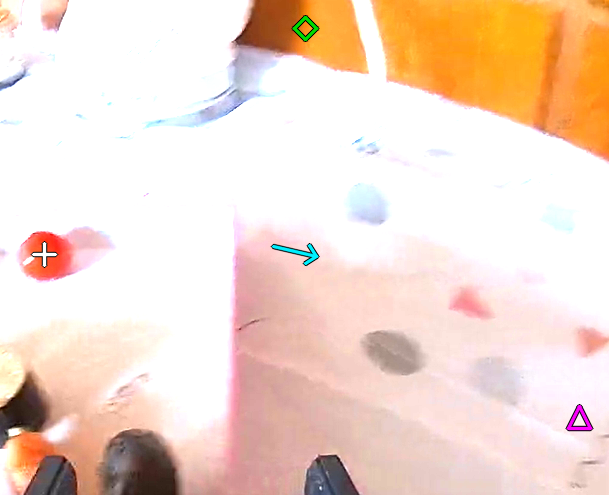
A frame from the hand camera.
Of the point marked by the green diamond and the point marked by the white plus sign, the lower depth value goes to the point marked by the white plus sign.
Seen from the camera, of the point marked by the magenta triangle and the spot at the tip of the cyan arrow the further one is the spot at the tip of the cyan arrow.
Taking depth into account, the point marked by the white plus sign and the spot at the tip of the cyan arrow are 15 cm apart.
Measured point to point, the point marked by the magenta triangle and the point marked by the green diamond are 42 cm apart.
